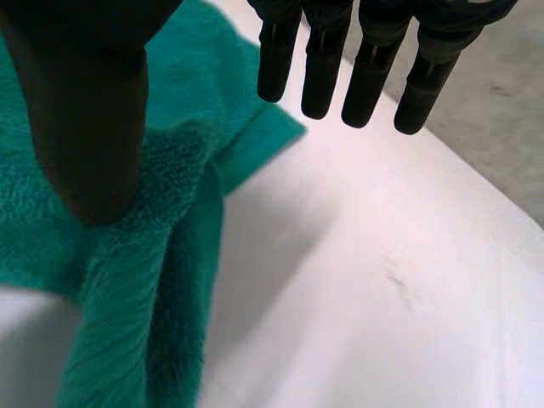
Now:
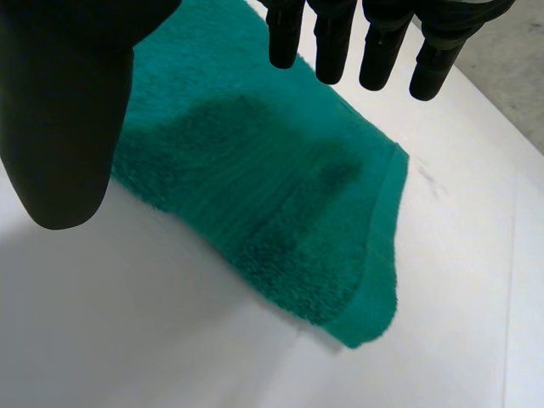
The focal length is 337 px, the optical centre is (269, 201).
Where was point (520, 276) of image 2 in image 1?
[512, 390]
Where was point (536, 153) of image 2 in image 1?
[515, 210]
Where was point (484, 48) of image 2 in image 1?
[450, 108]
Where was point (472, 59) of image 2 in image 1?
[441, 119]
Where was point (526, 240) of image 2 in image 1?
[514, 332]
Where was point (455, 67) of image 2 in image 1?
[424, 127]
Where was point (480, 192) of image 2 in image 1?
[458, 283]
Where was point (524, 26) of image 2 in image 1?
[485, 89]
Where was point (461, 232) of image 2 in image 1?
[439, 347]
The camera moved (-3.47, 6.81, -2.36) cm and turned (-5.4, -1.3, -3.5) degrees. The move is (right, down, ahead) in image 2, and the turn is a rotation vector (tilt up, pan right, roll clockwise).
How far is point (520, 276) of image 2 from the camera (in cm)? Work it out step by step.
Same point in image 1: (512, 390)
Lens distortion: small
Without the rotation = (512, 390) rotated by (5.4, 1.3, 3.5) degrees = (501, 367)
Shift in y = 367 − 276 = 91 px
Pixels from centre = 367 − 201 = 166 px
Depth = (focal length × move down − pixels from centre × move ahead) ÷ shift = (337 × 6.81 − 166 × (-2.36)) ÷ 91 = (2294.97 − (-391.76)) ÷ 91 = 2686.73 ÷ 91 = 29.5 cm
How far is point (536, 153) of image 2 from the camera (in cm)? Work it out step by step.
Same point in image 1: (515, 210)
Lens distortion: small
Without the rotation = (515, 210) rotated by (5.4, 1.3, 3.5) degrees = (527, 194)
Shift in y = 194 − 153 = 41 px
Pixels from centre = 194 − 201 = -7 px
Depth = (focal length × move down − pixels from centre × move ahead) ÷ shift = (337 × 6.81 − (-7) × (-2.36)) ÷ 41 = (2294.97 − 16.52) ÷ 41 = 2278.45 ÷ 41 = 55.6 cm
